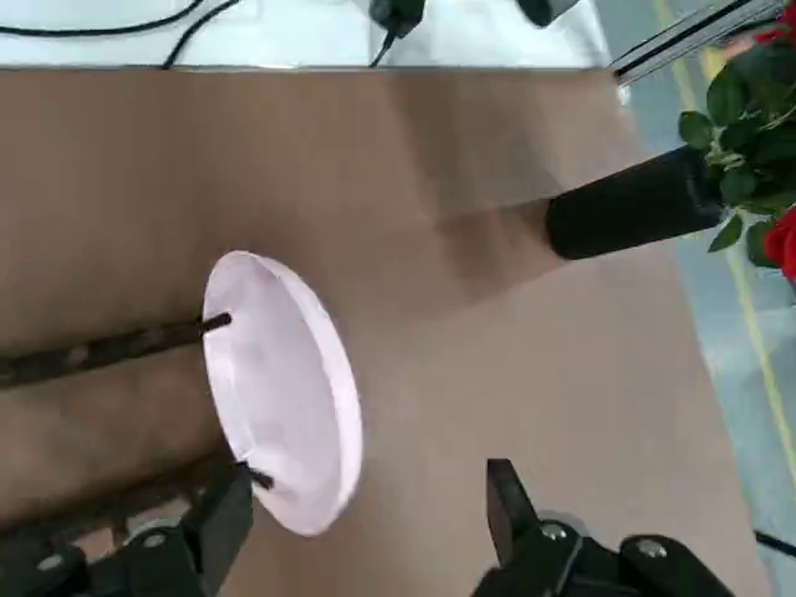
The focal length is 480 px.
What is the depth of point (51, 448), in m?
0.327
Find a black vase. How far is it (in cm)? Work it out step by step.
Position in the image: (659, 199)
Edges: (550, 242), (707, 183)
Apparent size = sqrt((707 - 550)^2 + (242 - 183)^2) = 168 px
Actual size: about 19.5 cm
Distance from the camera = focal length * actual size / apparent size = 480 * 19.5 / 168 = 55.7 cm
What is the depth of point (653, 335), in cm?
75.8
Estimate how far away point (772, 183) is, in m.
0.476
